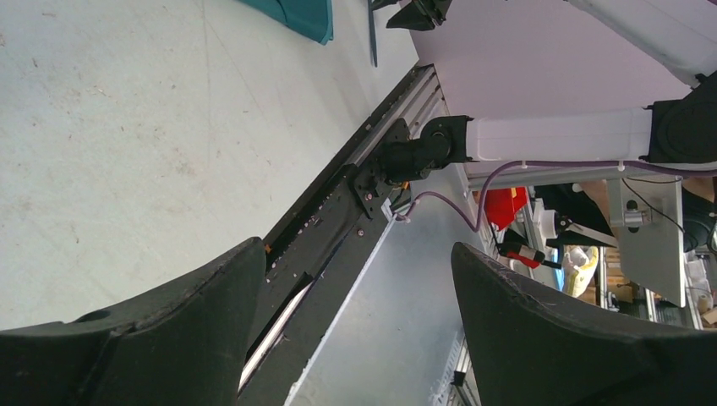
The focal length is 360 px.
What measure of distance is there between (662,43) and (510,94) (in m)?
0.395

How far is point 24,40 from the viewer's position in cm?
23.9

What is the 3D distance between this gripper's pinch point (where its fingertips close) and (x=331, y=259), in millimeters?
324

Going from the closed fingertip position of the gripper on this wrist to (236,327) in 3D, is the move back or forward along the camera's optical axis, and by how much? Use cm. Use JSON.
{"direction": "back", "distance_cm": 3.4}

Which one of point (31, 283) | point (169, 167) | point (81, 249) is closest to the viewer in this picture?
point (31, 283)

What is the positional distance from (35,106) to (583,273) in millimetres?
3932

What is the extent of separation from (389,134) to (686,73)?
1.196 ft

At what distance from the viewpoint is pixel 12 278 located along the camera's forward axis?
0.227 meters

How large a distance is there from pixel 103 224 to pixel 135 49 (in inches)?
5.69

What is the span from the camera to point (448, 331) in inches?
29.36

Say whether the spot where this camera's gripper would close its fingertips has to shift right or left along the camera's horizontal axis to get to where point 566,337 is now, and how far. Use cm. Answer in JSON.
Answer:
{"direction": "right", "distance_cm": 3.9}

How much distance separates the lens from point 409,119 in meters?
0.673

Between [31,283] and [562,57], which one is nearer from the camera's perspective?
[31,283]

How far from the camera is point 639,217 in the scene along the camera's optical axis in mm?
872

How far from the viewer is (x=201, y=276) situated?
10.1 centimetres

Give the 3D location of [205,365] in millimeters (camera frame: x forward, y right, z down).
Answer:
(93, -40, 42)

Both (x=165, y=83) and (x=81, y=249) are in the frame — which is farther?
(x=165, y=83)

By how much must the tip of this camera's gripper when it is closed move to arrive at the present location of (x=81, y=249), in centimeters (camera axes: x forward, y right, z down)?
(10.7, -19.7, 1.5)

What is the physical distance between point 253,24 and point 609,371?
17.13 inches

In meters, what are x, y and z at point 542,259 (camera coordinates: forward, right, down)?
(1.055, 0.531, 0.160)

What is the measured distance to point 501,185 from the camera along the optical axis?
0.864 m

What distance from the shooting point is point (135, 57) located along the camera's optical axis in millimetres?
295

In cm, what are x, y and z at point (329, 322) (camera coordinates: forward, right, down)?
(45.6, -3.9, 14.8)

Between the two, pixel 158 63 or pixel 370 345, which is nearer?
pixel 158 63

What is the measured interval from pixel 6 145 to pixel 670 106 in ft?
1.780

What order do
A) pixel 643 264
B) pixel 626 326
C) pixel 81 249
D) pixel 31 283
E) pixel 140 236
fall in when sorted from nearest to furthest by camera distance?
pixel 626 326
pixel 31 283
pixel 81 249
pixel 140 236
pixel 643 264

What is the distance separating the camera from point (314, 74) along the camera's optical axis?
1.546ft
